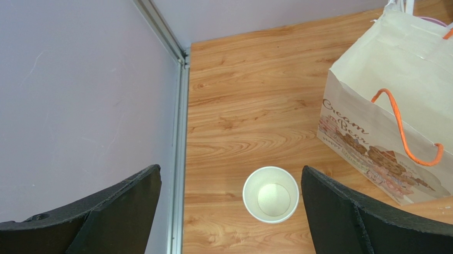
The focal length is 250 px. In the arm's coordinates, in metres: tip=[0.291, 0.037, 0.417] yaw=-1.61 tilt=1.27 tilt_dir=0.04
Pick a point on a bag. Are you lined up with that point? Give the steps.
Bag: at (402, 60)
Spot straight below the gripper: (274, 218)
Gap right in the picture ~ 0.206 m
Gap up in the picture ~ 0.211 m
Picture right, in the arm's axes = (cos(yaw), sin(yaw)) = (cos(-1.61), sin(-1.61)) = (-0.039, -0.999)
Picture up, in the arm's axes = (-sin(yaw), cos(yaw)) = (0.999, -0.039)
Move = gap right * picture right + gap up * picture up = 0.206 * (-0.039, -0.999) + 0.211 * (0.999, -0.039) = (0.203, -0.214) m
Target = tip + move = (0.291, 0.037) + (0.203, -0.214) = (0.494, -0.177) m
Distance to move = sqrt(0.203**2 + (-0.214)**2) = 0.295 m
Lined up (within 0.02 m)? 0.295 >= 0.02, so no
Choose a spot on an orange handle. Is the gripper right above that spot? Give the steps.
Orange handle: at (433, 163)
Spot straight below the gripper: (274, 218)
Gap right in the picture ~ 0.155 m
Gap up in the picture ~ 0.026 m
Picture right, in the arm's axes = (cos(yaw), sin(yaw)) = (cos(-1.61), sin(-1.61)) = (-0.039, -0.999)
Picture up, in the arm's axes = (-sin(yaw), cos(yaw)) = (0.999, -0.039)
Move = gap right * picture right + gap up * picture up = 0.155 * (-0.039, -0.999) + 0.026 * (0.999, -0.039) = (0.020, -0.156) m
Target = tip + move = (0.291, 0.037) + (0.020, -0.156) = (0.311, -0.119) m
Distance to move = sqrt(0.020**2 + (-0.156)**2) = 0.157 m
Lined up (within 0.02 m)? 0.157 >= 0.02, so no
